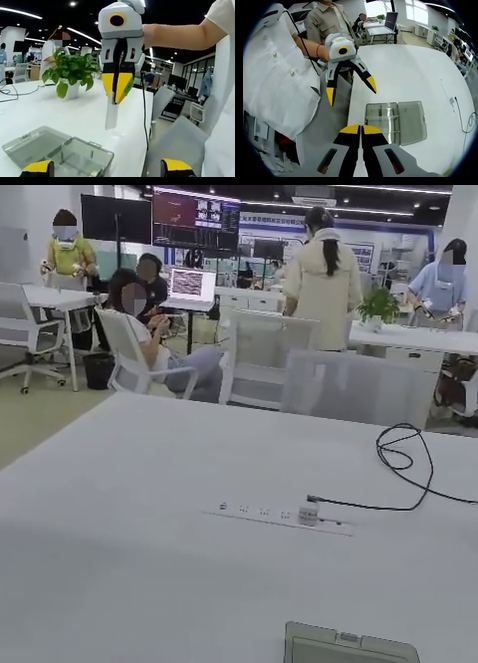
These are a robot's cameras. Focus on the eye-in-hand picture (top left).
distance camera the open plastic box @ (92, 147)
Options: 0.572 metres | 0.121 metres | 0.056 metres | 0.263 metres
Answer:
0.263 metres
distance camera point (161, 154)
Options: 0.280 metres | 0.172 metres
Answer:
0.280 metres
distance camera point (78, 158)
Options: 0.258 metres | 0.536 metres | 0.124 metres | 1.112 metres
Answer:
0.258 metres
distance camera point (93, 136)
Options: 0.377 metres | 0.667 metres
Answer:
0.377 metres
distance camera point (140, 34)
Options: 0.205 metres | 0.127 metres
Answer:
0.205 metres
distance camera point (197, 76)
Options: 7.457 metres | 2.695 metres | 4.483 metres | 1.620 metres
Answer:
4.483 metres
